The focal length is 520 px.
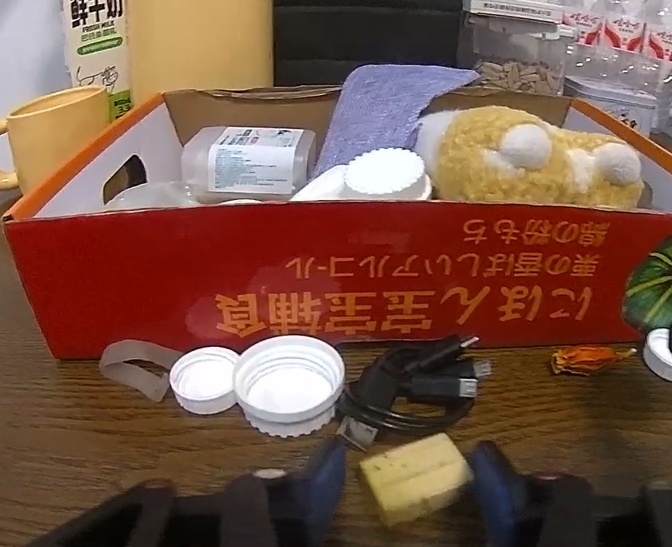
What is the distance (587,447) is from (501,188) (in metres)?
0.108

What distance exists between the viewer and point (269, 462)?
0.554 ft

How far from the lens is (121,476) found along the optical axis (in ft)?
0.537

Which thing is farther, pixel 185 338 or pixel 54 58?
pixel 54 58

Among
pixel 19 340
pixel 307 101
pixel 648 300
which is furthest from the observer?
pixel 307 101

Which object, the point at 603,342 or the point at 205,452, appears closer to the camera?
the point at 205,452

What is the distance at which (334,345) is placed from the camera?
0.214m

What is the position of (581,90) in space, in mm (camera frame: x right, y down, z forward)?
(269, -214, 519)

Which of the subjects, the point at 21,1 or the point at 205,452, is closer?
the point at 205,452

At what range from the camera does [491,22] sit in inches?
18.76

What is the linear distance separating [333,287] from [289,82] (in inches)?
16.64

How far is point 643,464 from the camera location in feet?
0.517

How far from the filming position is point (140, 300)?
19.7 centimetres

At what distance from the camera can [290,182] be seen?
32.6cm

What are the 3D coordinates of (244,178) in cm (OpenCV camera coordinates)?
(-5.9, -6.0, 32.5)

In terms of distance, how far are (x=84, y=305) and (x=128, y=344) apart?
0.083 feet

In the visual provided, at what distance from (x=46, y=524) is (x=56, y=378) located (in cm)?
7.8

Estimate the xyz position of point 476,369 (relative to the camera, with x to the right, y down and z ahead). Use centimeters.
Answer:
(5.2, 3.6, 18.8)

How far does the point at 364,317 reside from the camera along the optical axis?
0.669 feet

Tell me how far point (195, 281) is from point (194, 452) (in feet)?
0.204

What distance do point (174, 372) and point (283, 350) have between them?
4.5 centimetres

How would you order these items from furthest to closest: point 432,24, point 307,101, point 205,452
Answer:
point 432,24
point 307,101
point 205,452

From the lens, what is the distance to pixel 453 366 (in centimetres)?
19.0
